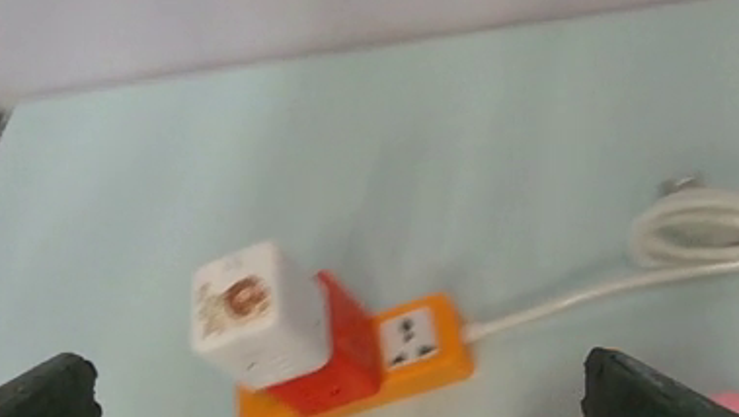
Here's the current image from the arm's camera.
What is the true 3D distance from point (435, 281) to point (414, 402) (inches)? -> 3.4 inches
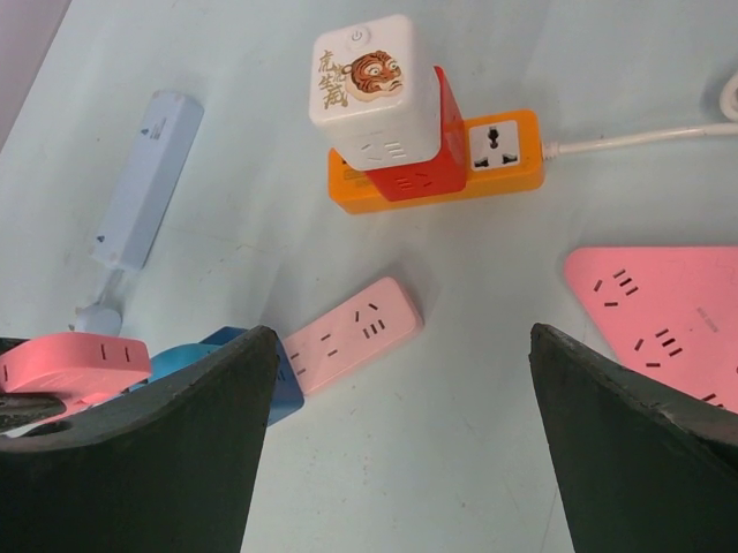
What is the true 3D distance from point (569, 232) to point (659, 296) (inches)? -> 3.2 inches
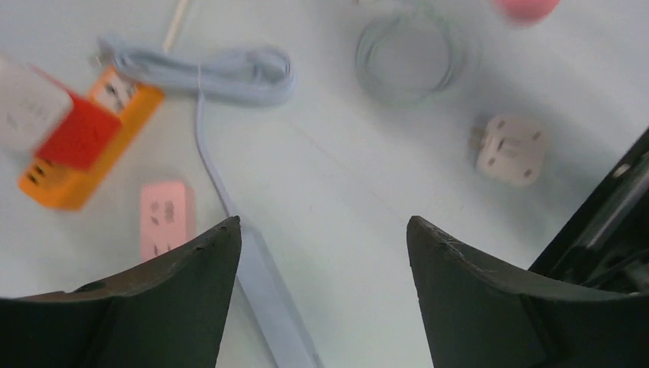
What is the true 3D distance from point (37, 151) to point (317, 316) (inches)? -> 10.8 inches
